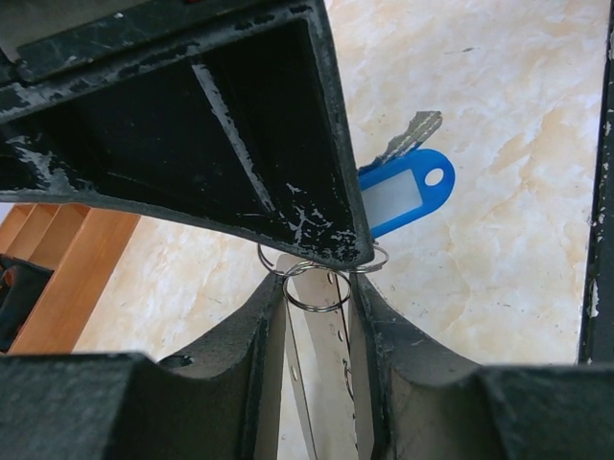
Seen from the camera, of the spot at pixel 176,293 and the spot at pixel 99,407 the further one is the spot at pixel 176,293.
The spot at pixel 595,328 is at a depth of 6.7 in.
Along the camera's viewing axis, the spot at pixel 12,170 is 3.4 in out.
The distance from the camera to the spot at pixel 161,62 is 2.7 in.
